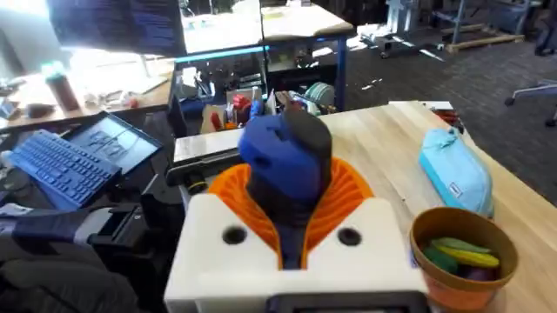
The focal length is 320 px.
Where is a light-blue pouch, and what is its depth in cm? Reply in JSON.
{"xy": [456, 177], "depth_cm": 67.5}
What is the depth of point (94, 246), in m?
0.371
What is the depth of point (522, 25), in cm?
375.3
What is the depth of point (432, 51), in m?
3.858
